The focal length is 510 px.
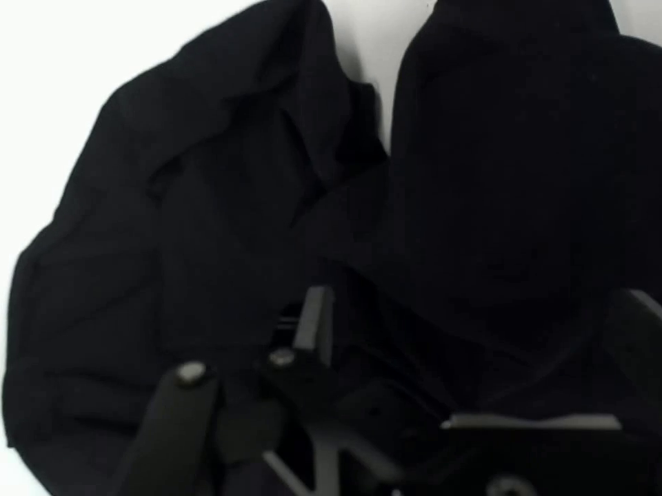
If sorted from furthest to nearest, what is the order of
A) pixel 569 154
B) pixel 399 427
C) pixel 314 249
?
1. pixel 314 249
2. pixel 569 154
3. pixel 399 427

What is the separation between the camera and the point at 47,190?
0.835 feet

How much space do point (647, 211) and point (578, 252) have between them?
2.8 cm

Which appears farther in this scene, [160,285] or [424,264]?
[160,285]

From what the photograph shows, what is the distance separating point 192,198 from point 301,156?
0.053 meters

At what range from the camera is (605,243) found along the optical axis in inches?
7.15

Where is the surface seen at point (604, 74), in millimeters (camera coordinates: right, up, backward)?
(100, 63, -178)

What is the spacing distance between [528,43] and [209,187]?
0.469ft

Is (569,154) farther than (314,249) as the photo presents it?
No

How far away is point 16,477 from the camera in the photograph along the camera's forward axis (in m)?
0.277

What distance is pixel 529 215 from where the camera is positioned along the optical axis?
7.28 inches

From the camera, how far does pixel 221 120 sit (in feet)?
0.703

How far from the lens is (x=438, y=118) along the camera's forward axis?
18.8cm

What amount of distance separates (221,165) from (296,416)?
0.478 ft

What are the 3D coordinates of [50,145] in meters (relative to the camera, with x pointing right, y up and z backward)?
(-0.132, 0.049, -0.251)

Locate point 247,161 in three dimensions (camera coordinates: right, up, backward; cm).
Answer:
(-3.6, 3.7, -22.2)

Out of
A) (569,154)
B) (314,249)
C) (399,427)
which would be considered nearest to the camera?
(399,427)

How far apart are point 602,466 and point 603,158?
5.14 inches

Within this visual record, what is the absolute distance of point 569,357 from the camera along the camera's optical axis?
7.36 inches

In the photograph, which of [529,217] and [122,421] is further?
[122,421]

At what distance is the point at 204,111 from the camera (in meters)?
0.215

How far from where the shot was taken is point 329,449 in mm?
95

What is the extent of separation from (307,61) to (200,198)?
7.7 centimetres
